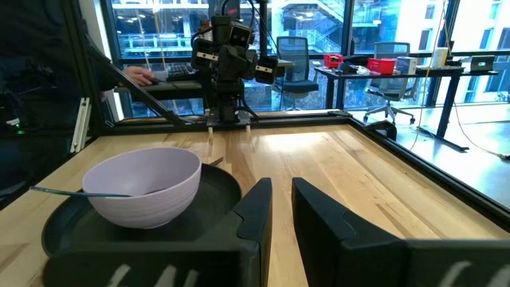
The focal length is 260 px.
- What advance is still needed to bring the fingertips level with the bowl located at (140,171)?
- roughly 10.4 inches
- Lateral shift needed to align the end effector with the bowl?
- left by 7.8 inches
